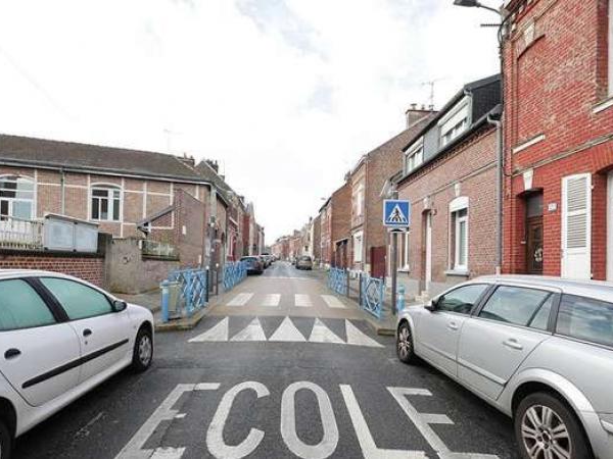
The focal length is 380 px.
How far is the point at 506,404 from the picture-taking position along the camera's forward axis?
11.0ft

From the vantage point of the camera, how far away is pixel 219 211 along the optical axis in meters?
29.9

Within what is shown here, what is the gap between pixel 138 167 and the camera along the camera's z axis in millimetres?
23622

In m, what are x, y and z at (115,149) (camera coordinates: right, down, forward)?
(-13.60, -5.73, 26.57)

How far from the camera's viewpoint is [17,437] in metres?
2.92

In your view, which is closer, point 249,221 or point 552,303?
point 552,303

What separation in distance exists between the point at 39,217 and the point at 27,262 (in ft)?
49.5

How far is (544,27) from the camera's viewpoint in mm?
7774

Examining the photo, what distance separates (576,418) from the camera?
2.67 m

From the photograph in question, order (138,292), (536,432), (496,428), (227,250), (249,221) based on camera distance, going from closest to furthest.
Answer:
(536,432), (496,428), (138,292), (227,250), (249,221)

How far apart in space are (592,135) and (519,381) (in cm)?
519

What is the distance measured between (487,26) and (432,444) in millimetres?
9631

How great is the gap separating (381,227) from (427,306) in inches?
857

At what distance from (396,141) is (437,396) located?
24.4m

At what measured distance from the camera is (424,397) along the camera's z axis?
443 centimetres

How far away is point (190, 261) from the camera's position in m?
18.9

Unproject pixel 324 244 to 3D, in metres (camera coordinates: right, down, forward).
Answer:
(2.31, 1.92, 49.30)

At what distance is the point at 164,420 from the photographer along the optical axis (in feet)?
11.8

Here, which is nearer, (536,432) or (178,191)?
(536,432)

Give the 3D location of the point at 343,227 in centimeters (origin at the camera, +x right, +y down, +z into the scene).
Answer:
(386, -17, 3934)

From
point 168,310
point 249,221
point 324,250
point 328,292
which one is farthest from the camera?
point 249,221

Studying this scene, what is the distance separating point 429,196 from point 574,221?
21.7ft

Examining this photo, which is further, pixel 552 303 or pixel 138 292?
pixel 138 292
